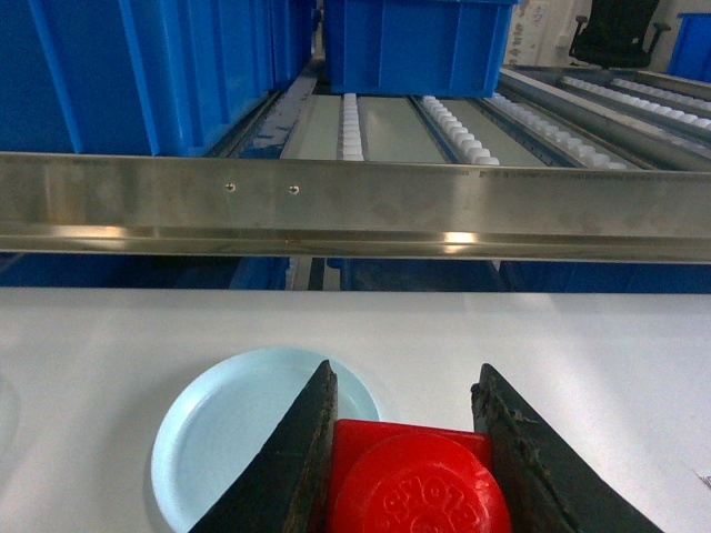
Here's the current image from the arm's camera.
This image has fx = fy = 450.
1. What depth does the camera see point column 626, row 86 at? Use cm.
~116.7 centimeters
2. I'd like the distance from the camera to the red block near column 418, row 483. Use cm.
~6.8 centimeters
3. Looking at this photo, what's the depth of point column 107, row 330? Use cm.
~45.8 centimeters
